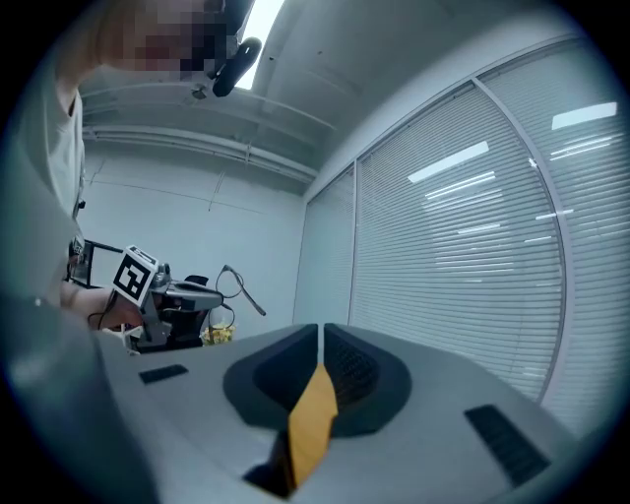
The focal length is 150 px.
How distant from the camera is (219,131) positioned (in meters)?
1.76

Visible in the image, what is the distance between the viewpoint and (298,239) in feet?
7.28

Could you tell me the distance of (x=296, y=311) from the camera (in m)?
1.82

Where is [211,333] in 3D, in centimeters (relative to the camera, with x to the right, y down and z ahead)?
(-40.9, 31.9, 44.8)

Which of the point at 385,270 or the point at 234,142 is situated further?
the point at 234,142

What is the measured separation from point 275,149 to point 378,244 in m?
2.34

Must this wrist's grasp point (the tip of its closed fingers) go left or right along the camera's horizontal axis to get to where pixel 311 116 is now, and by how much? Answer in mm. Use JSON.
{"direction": "left", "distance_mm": 74}

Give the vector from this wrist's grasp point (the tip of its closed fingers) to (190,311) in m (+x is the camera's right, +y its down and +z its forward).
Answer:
(-0.210, 0.052, 0.088)

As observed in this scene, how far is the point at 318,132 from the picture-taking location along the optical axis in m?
2.12

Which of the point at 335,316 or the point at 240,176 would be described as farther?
the point at 240,176

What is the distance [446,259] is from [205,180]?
9.172 feet

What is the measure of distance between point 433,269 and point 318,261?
1117 mm

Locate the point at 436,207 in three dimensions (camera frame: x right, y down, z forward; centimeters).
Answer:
(56.9, -20.4, 59.1)

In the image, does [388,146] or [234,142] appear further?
[234,142]

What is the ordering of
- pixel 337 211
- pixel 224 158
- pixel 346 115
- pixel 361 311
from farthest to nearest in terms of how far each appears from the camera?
pixel 224 158 → pixel 346 115 → pixel 337 211 → pixel 361 311

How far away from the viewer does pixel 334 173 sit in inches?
61.24

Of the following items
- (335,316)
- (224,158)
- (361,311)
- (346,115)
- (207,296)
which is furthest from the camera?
(224,158)

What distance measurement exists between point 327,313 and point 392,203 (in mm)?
1005

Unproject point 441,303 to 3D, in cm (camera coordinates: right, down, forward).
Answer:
(52.4, 23.1, 50.5)

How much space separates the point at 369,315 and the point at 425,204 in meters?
0.71

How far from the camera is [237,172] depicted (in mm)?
2026

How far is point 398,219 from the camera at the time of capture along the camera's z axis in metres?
0.80

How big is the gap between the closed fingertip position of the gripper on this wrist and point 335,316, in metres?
1.14

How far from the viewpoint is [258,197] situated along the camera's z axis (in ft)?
6.92

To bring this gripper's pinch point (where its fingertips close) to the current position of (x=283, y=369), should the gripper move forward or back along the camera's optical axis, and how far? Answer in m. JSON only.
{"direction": "back", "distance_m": 0.041}

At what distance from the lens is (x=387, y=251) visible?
83.2 centimetres

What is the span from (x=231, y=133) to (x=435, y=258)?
9.944 ft
